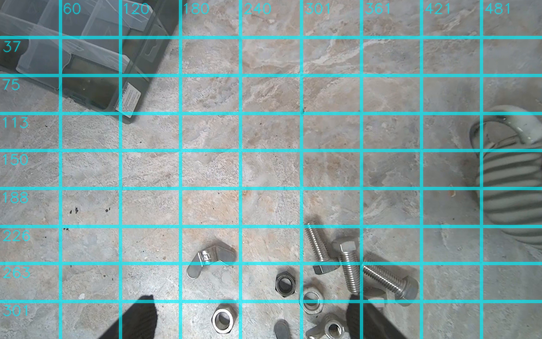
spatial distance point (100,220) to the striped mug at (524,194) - 0.431 metres
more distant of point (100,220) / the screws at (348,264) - Point (100,220)
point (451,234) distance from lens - 0.260 metres
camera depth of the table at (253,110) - 0.303 metres
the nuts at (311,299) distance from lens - 0.257 metres
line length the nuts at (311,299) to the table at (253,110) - 0.215 metres
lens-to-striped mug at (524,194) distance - 0.202 metres
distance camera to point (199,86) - 0.316 metres
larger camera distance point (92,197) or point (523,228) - Point (92,197)
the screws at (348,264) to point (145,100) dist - 0.319 metres
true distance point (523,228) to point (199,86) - 0.353 metres
